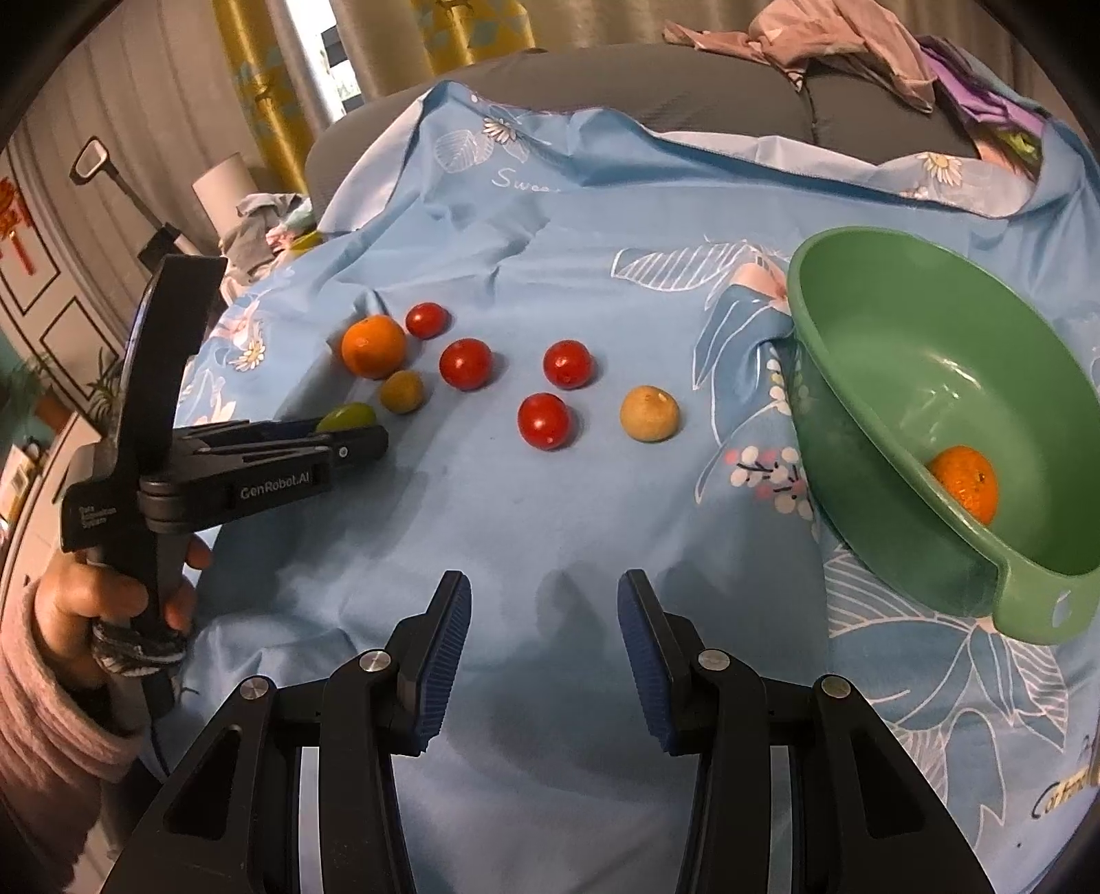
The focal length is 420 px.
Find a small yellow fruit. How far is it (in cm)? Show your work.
Location: (651, 411)
Edges: (620, 413), (679, 413)
Size in pixels = 679 - 620 = 59 px
True size ~ 2.7 cm
Distance from the camera = focal length * true size / size in pixels = 420 * 2.7 / 59 = 19.2 cm
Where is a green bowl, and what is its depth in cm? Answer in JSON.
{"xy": [899, 364], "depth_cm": 18.1}
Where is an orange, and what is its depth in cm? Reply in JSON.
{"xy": [372, 346], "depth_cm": 25.2}
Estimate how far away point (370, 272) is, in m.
0.38
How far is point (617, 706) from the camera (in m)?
0.13
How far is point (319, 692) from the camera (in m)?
0.07
